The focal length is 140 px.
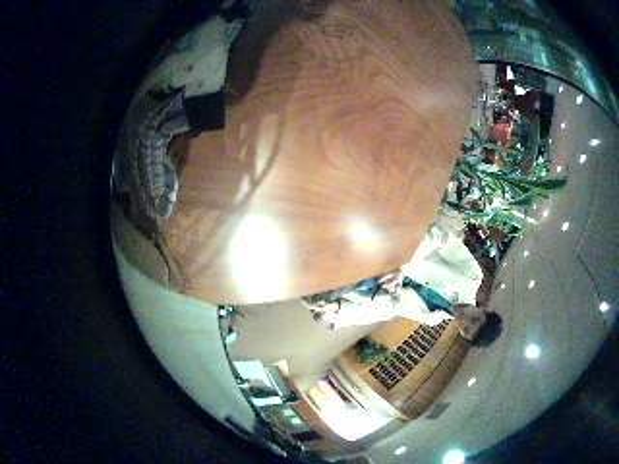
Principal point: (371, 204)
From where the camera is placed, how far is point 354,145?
0.428 feet

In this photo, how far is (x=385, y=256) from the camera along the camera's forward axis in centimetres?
25.5

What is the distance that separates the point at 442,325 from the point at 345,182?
5.479 metres

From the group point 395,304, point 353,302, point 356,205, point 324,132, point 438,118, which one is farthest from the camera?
point 395,304

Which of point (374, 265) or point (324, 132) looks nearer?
point (324, 132)

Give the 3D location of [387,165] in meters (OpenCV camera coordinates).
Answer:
(0.019, -0.046, 0.168)

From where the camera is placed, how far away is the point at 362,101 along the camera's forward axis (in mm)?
115

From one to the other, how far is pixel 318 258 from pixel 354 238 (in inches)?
2.01

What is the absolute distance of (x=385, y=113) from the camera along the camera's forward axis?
0.136 metres

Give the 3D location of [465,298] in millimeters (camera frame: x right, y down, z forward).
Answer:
(463, 467, 556)

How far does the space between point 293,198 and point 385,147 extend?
0.109 m

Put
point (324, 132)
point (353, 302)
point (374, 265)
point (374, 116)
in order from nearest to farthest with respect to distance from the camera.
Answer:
1. point (324, 132)
2. point (374, 116)
3. point (374, 265)
4. point (353, 302)

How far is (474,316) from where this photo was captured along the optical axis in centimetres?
46.7

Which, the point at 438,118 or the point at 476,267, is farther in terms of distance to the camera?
the point at 476,267

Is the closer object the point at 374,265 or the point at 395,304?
the point at 374,265

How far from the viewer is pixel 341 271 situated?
0.190m

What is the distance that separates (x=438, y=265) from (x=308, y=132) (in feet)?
2.466

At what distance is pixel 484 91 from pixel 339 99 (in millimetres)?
3587

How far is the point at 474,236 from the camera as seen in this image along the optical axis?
4150 mm

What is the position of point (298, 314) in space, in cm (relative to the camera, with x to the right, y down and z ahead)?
(-79.9, 121.0, 124.6)

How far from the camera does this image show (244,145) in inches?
2.87

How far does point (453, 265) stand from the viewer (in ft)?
2.061
